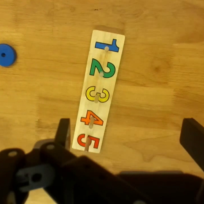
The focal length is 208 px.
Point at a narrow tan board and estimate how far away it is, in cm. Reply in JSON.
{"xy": [103, 84], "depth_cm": 36.5}
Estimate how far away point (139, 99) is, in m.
0.372
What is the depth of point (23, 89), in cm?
38.0
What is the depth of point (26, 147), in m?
0.411
